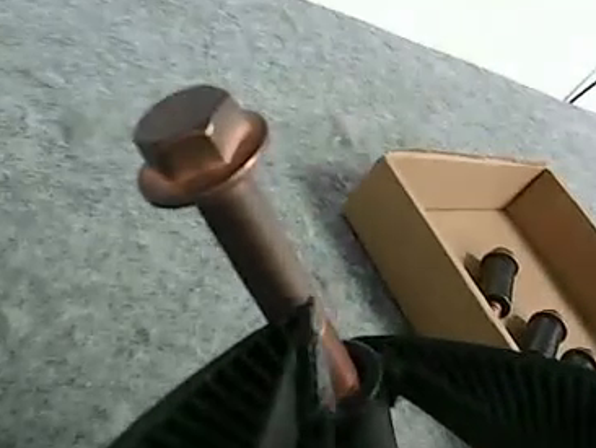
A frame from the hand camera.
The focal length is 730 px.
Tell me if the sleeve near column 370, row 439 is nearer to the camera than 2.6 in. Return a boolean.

False

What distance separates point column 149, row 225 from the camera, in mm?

290 mm, roughly.

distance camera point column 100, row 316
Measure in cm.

Looks like 25.0 cm.

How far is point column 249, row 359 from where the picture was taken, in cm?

Depth: 11.4 cm.

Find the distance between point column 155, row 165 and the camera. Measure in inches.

4.2 in or so.

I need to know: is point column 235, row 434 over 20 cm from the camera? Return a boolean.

False

